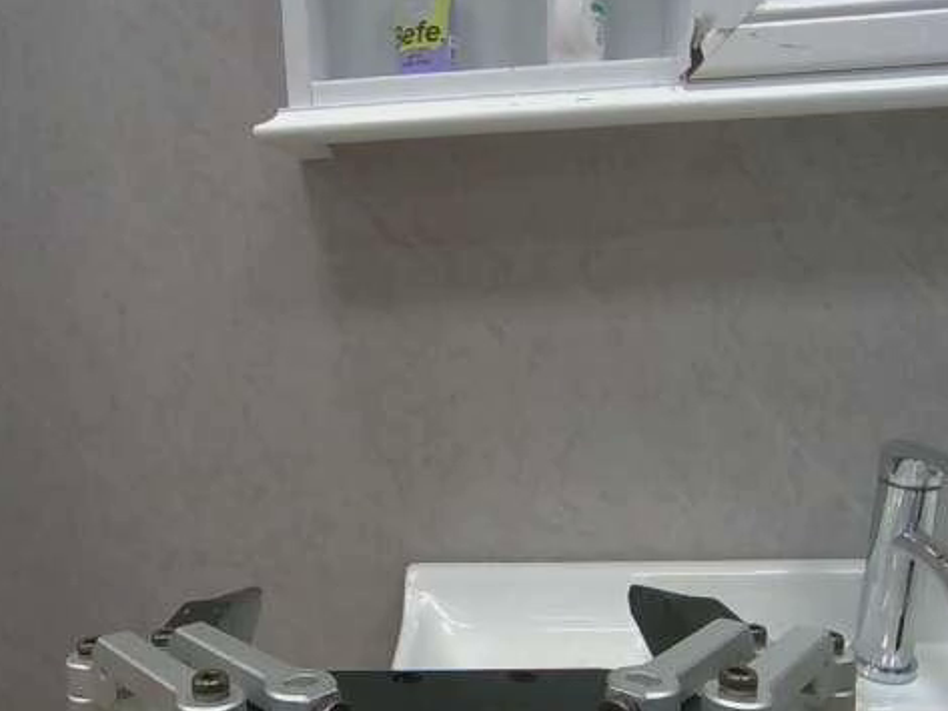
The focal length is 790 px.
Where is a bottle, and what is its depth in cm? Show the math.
Pixel: (423, 29)
Edges: (395, 2), (453, 2)
Span in the image = 453 - 395 = 58 px
Real span: about 4.1 cm
Distance = focal length * real span / span in the image = 790 * 4.1 / 58 = 55.8 cm
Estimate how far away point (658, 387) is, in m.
0.68
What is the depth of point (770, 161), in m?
0.63
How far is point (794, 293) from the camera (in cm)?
64.7
